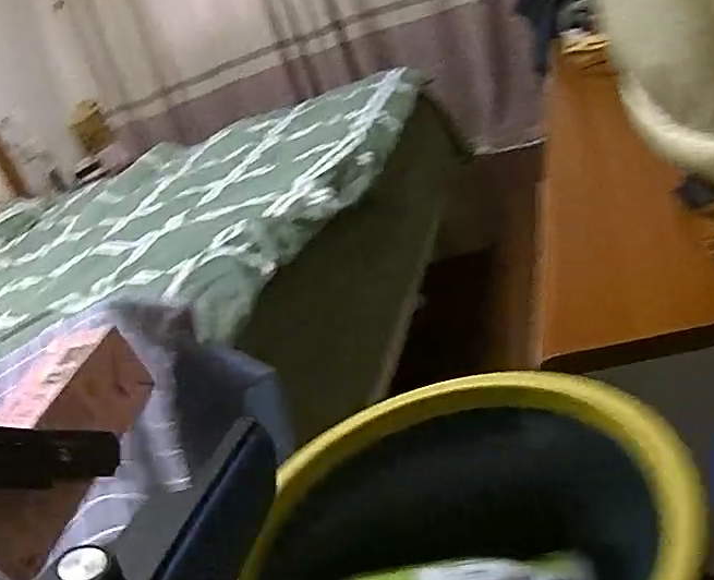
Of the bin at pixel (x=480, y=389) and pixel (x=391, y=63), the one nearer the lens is the bin at pixel (x=480, y=389).
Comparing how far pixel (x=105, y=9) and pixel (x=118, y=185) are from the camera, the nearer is pixel (x=118, y=185).
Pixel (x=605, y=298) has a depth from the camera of 0.63 meters.
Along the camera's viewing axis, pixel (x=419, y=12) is 2.73 meters out.
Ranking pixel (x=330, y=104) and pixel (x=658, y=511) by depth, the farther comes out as pixel (x=330, y=104).
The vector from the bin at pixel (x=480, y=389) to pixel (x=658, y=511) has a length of 0.13 meters.
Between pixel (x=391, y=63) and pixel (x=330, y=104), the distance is 0.95 meters.
